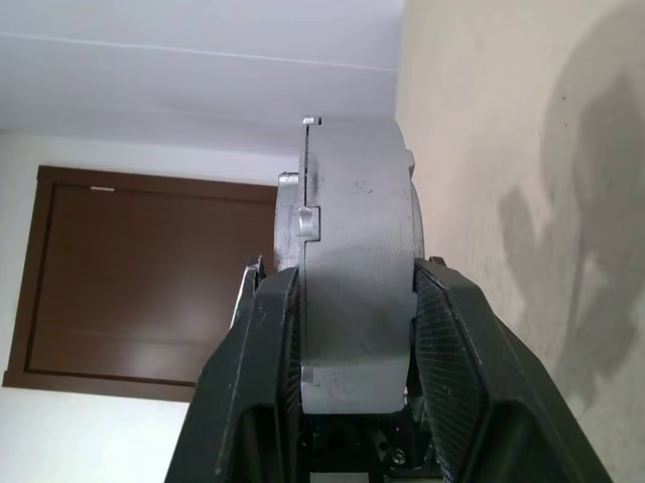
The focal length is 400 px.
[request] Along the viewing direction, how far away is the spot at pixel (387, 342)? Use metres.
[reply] 0.092 m
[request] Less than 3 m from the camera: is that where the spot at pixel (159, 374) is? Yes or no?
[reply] Yes
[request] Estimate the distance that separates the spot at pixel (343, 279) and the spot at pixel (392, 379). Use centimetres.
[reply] 3.0 cm
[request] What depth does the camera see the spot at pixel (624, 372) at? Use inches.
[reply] 6.0 in
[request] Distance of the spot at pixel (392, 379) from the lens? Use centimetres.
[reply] 9.8 cm
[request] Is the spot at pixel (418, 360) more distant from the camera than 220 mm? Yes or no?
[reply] No
